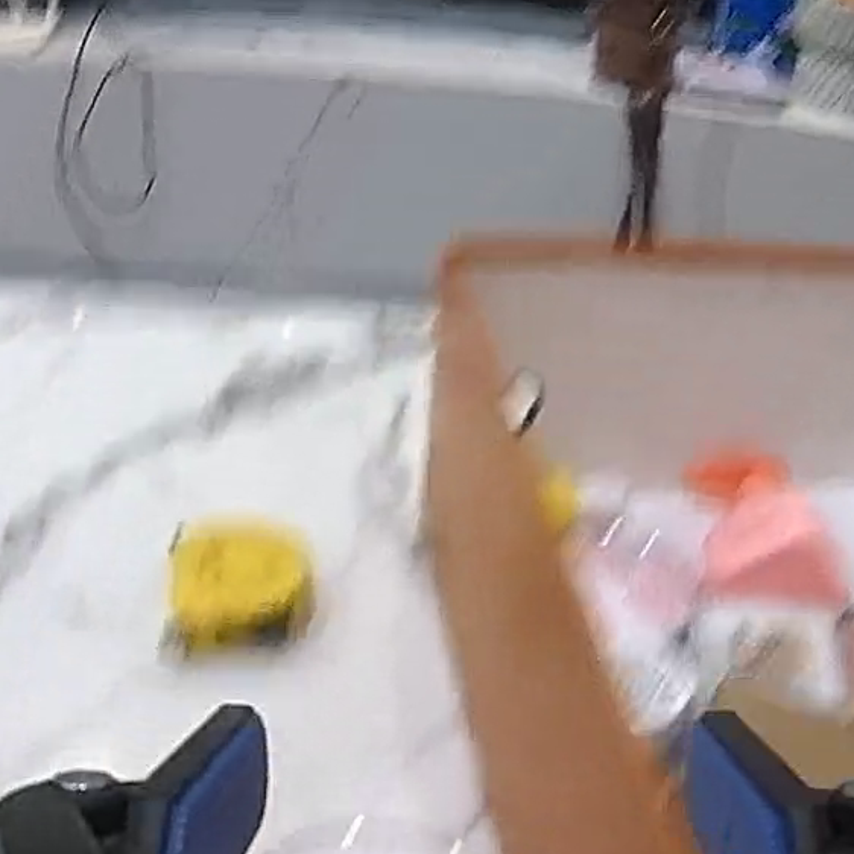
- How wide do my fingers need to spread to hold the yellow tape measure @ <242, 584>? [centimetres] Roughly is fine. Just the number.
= 5
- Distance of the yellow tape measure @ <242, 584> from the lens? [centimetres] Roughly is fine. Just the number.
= 37
